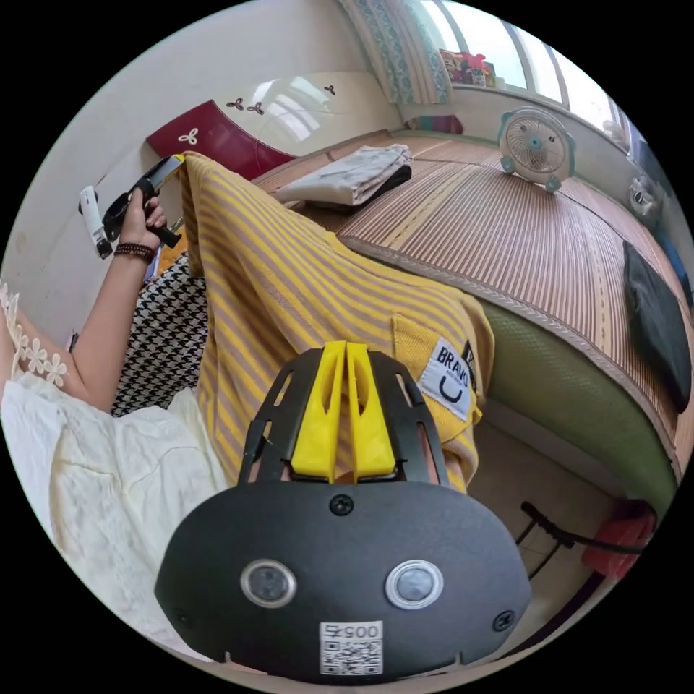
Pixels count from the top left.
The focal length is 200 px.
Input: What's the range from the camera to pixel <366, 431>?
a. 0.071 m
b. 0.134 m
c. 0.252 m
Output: a.
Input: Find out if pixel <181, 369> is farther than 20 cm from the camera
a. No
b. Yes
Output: b.
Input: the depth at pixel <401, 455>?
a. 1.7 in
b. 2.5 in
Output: b.
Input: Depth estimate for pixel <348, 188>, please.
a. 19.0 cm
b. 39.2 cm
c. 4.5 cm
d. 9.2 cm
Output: b.
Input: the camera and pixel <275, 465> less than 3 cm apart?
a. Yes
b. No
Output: b.
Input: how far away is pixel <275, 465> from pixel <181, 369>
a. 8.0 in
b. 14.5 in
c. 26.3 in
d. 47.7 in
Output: c.
